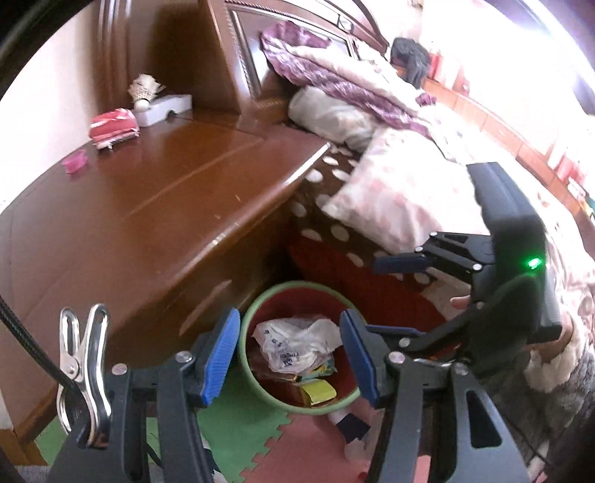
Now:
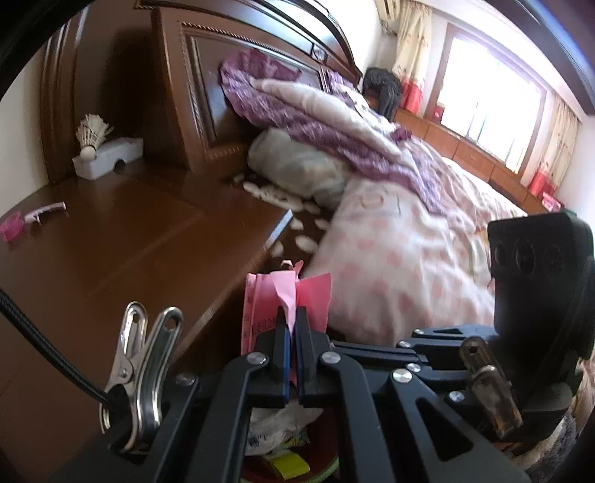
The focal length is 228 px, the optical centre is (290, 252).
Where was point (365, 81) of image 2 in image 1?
[393, 50]
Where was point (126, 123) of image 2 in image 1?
[176, 82]
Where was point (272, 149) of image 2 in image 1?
[310, 102]
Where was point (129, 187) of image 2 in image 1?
[191, 126]
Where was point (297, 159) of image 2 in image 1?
[331, 110]
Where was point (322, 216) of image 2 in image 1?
[353, 157]
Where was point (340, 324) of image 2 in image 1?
[370, 227]
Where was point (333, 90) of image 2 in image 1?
[361, 57]
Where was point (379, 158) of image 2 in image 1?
[401, 112]
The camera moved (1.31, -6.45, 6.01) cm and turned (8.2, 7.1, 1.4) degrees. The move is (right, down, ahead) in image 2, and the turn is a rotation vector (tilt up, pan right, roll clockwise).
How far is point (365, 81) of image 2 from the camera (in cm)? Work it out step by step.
In image 1: (393, 50)
Lens distortion: too large to triangulate
Estimated depth ≈ 189.7 cm
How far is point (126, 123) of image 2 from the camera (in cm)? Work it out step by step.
In image 1: (176, 82)
Lens distortion: too large to triangulate
Estimated depth ≈ 28.5 cm
